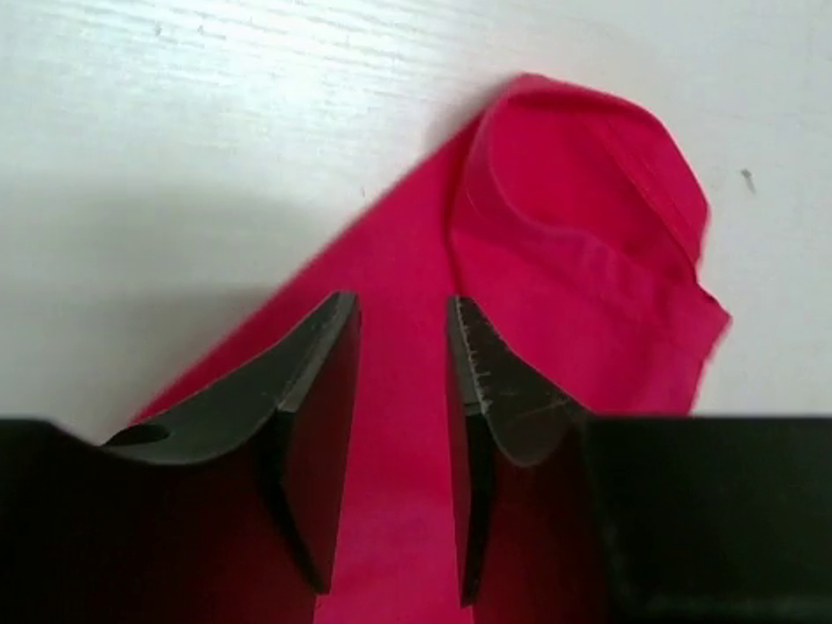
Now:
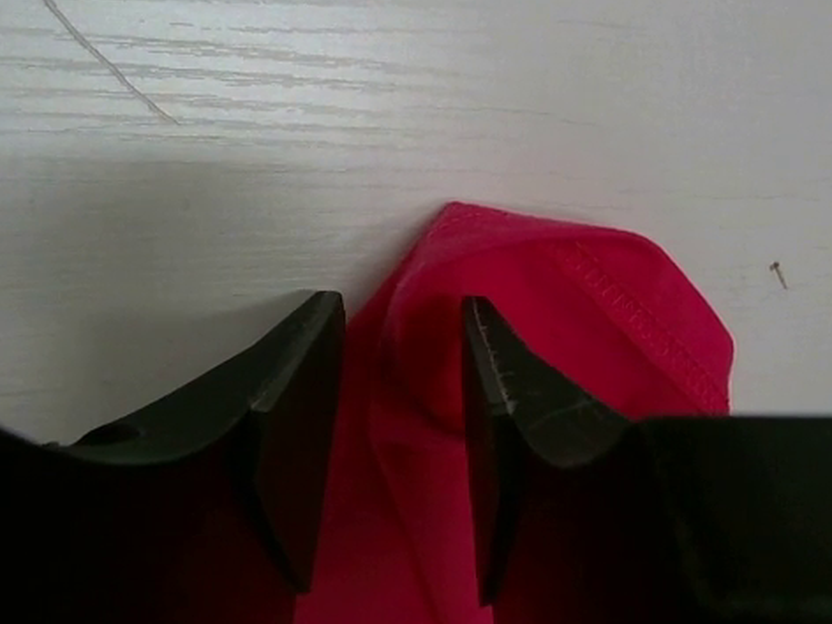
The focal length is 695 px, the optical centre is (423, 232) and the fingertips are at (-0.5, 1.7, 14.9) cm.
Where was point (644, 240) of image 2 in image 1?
[652, 117]
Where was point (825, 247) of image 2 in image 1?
[785, 167]
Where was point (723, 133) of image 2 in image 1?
[716, 65]
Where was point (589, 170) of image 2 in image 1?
[616, 70]
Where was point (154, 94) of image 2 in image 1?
out of view
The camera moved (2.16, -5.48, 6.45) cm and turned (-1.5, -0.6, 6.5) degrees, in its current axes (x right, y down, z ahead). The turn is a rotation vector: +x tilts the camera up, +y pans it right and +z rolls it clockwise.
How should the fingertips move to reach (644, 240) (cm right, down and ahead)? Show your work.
Match in image 1: (652, 117)
Lens distortion: small
With the camera's turn undone = (652, 117) rotated by (1.5, 0.6, -6.5) degrees = (646, 72)
Disparity in y = 72 − 240 = -168 px
Pixels from centre = 72 − 232 = -160 px
Depth = (focal length × move down − pixels from centre × move ahead) / disparity = (695 × (-5.48) − (-160) × 6.45) / (-168) = (-3808.6 − (-1032)) / (-168) = -2776.6 / (-168) = 16.5 cm
Right of the camera = (x − centre x) × depth / focal length = (644 − 423) × 16.5 / 695 = 5.2 cm
Down from the camera = (y − centre y) × depth / focal length = (240 − 232) × 16.5 / 695 = 0.2 cm
From the fingertips = (right, down, depth) − fingertips = (5.2, 0.2, 16.5) − (-0.5, 1.7, 14.9) = (5.7, -1.5, 1.6) cm
Would the fingertips close on that exact spot? no
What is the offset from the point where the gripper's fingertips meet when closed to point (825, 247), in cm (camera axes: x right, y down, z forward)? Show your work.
Match in image 1: (785, 167)
Lens distortion: small
With the camera's turn undone = (785, 167) rotated by (1.5, 0.6, -6.5) degrees = (785, 107)
Disparity in y = 107 − 247 = -140 px
Pixels from centre = 107 − 232 = -125 px
Depth = (focal length × move down − pixels from centre × move ahead) / disparity = (695 × (-5.48) − (-125) × 6.45) / (-140) = (-3808.6 − (-806.25)) / (-140) = -3002.35 / (-140) = 21.4 cm
Right of the camera = (x − centre x) × depth / focal length = (825 − 423) × 21.4 / 695 = 12.4 cm
Down from the camera = (y − centre y) × depth / focal length = (247 − 232) × 21.4 / 695 = 0.5 cm
From the fingertips = (right, down, depth) − fingertips = (12.4, 0.5, 21.4) − (-0.5, 1.7, 14.9) = (12.9, -1.2, 6.5) cm
Would the fingertips close on that exact spot? no
